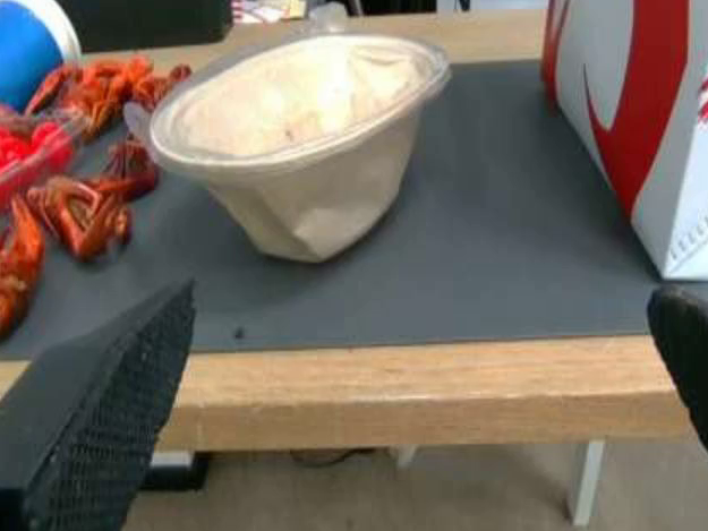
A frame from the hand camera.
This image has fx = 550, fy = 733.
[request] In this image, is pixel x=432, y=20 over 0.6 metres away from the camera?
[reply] yep
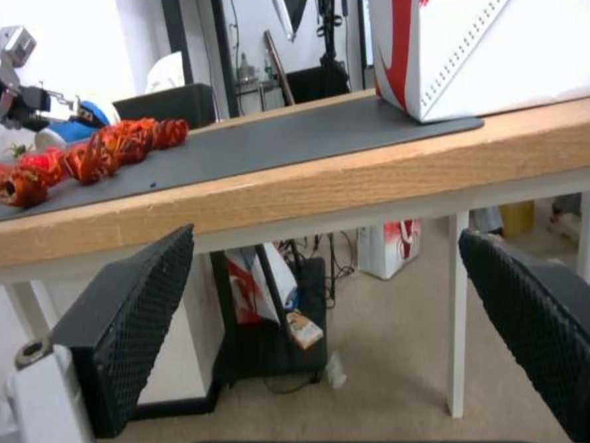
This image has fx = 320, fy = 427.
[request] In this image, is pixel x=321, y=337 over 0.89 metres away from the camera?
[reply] yep
